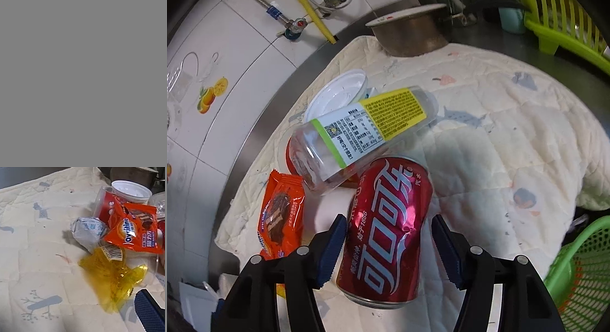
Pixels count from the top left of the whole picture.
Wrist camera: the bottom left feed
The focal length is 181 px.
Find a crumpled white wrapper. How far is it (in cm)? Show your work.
Pixel: (88, 232)
Endpoints: (78, 243), (98, 219)
Apparent span = √((98 - 78)² + (243 - 219)²) = 31 px
Physical span ≈ 5.3 cm
Distance = focal length × physical span / apparent span = 181 × 5.3 / 31 = 30.9 cm
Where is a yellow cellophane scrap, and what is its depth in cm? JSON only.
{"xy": [111, 277], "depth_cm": 22.7}
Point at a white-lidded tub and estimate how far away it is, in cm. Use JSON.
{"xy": [120, 194], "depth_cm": 35.5}
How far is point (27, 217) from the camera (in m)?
0.400
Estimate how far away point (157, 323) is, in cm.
7.8
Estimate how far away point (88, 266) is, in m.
0.286
